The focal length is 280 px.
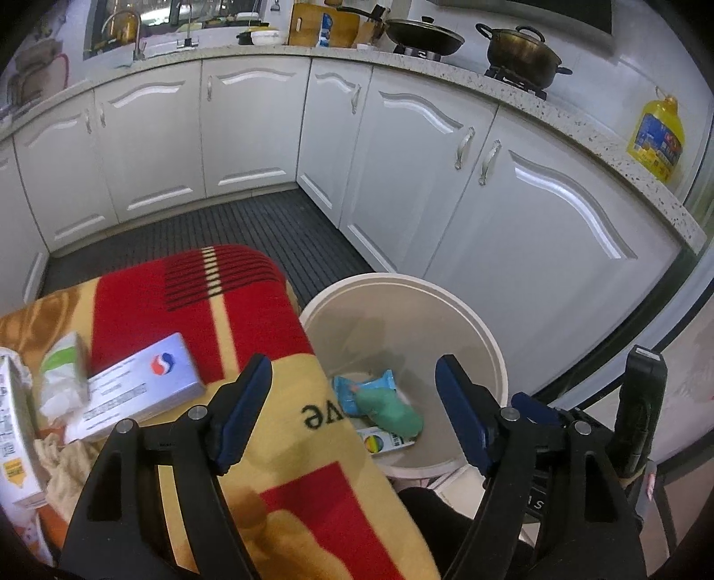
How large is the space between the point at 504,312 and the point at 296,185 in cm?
118.7

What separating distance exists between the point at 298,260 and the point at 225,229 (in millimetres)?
377

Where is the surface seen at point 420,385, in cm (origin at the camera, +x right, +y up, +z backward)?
(12.5, -17.5, -48.5)

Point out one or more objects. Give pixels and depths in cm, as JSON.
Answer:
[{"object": "silver-blue cardboard box", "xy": [142, 383], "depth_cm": 13.5}]

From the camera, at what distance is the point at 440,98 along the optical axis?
507 mm

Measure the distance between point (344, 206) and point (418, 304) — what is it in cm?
71.9

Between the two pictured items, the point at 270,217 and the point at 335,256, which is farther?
the point at 270,217

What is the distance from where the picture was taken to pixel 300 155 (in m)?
1.214

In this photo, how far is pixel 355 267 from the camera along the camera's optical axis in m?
1.022

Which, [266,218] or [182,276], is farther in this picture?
[266,218]

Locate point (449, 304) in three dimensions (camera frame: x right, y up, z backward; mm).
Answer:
(138, -19, -378)

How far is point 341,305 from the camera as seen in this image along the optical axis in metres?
0.369

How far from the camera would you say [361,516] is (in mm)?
129

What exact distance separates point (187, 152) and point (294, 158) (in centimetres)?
52.9

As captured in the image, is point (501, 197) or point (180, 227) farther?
point (180, 227)

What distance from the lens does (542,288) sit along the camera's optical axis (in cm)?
46.5

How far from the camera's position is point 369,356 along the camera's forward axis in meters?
0.500

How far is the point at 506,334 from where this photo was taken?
57.4 cm
